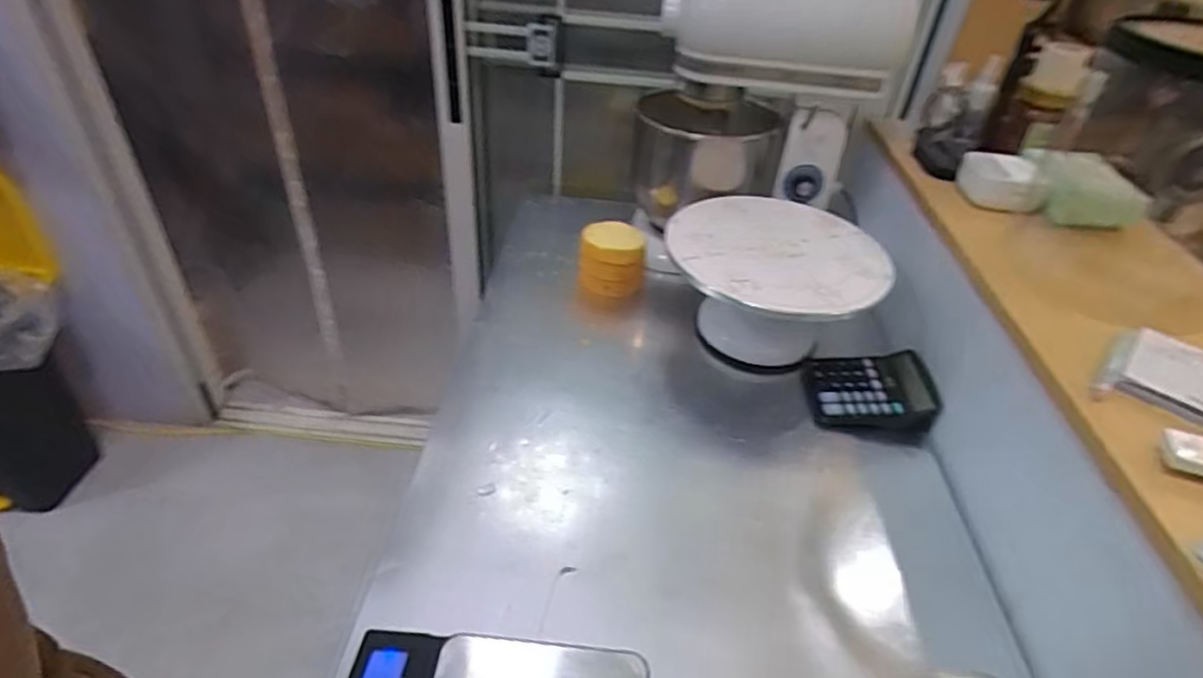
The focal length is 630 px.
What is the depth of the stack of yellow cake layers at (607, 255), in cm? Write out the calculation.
Edge pixels: (611, 220), (611, 299)
Actual size ≈ 12.2 cm
Apparent size = 299 - 220 = 79 px
Distance from the camera = focal length * actual size / apparent size = 630 * 12.2 / 79 = 97.3 cm
